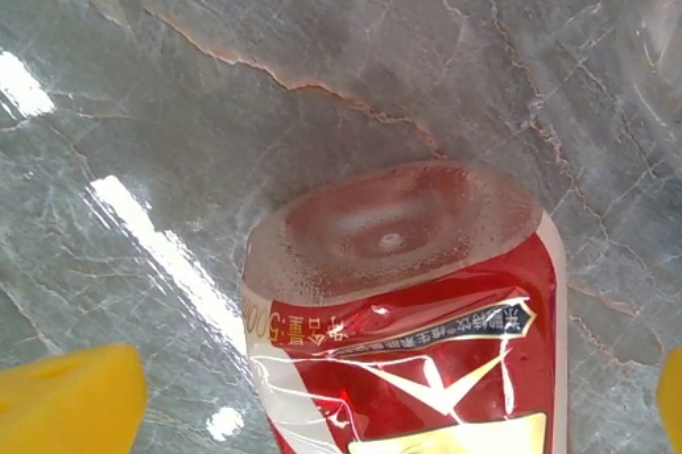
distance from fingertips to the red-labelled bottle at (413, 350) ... 0.4 cm
